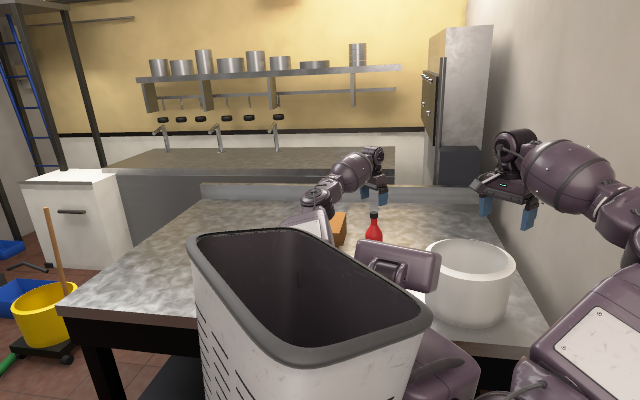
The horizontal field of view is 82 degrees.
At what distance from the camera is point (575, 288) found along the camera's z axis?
1.244 m

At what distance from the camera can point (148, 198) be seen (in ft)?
11.194

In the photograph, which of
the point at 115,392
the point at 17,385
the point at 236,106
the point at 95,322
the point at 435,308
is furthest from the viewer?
the point at 236,106

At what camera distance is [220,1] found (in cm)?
371.0

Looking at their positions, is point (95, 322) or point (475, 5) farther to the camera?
point (475, 5)

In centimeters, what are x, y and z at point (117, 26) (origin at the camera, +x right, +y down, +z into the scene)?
(-217.9, -186.7, 399.9)

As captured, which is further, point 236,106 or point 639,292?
point 236,106

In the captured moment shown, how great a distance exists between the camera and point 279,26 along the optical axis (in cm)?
368.7

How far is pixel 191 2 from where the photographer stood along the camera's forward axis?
3767 millimetres

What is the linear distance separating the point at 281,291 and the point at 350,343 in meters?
0.349

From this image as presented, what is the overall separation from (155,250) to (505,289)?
4.940 ft

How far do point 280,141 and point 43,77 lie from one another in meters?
2.949

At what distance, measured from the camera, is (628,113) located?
97.9 cm

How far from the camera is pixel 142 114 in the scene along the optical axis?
4307 mm

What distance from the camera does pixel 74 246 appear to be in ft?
11.205

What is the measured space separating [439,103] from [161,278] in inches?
66.84

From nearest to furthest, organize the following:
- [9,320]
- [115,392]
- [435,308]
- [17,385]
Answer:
[435,308]
[115,392]
[17,385]
[9,320]

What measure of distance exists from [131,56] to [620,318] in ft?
15.398

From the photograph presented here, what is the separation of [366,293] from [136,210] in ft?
11.308

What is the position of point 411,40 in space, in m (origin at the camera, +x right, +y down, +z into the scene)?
(0.863, -1.505, 3.507)

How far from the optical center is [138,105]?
4.276 metres

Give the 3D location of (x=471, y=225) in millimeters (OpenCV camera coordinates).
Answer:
(762, 128, 1870)

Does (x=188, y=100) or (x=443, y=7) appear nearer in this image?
(x=443, y=7)
